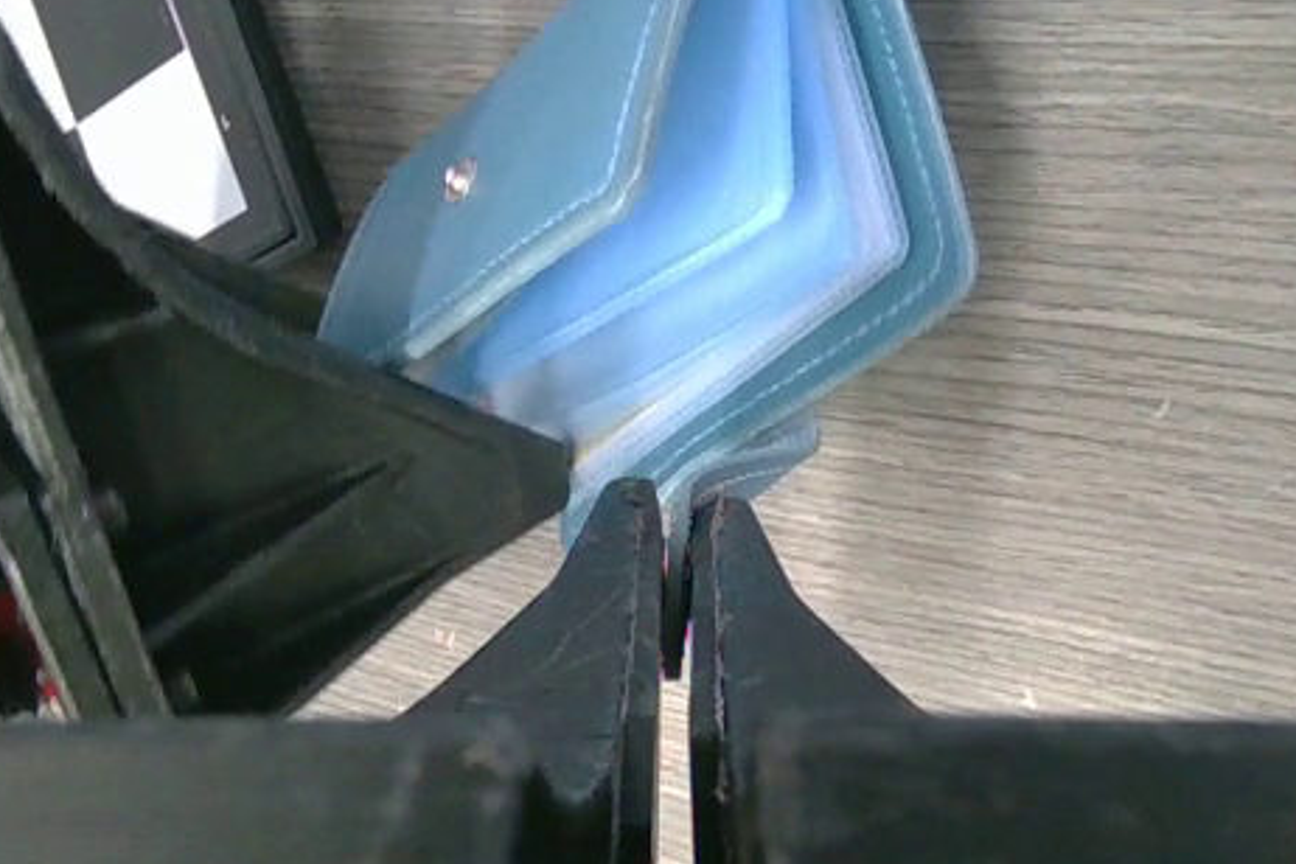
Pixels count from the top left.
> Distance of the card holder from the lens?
That's 17.0 centimetres.
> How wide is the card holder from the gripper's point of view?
Best guess: 8.4 centimetres.
